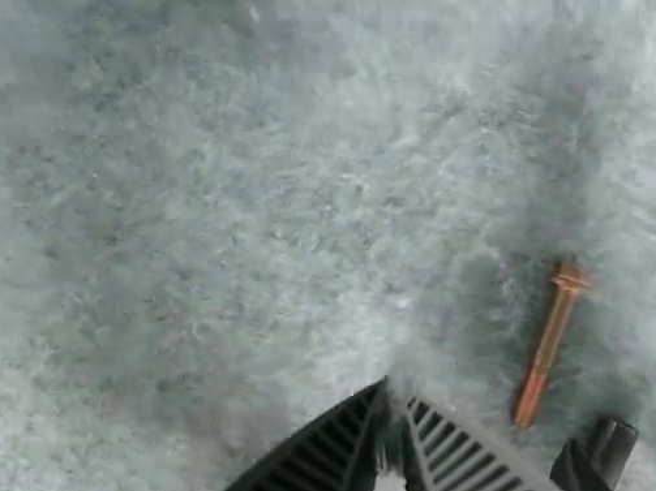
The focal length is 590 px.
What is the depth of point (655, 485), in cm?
26.9
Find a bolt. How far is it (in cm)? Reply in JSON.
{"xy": [547, 341], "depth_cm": 25.1}
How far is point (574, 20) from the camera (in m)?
0.246
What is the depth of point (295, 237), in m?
0.248
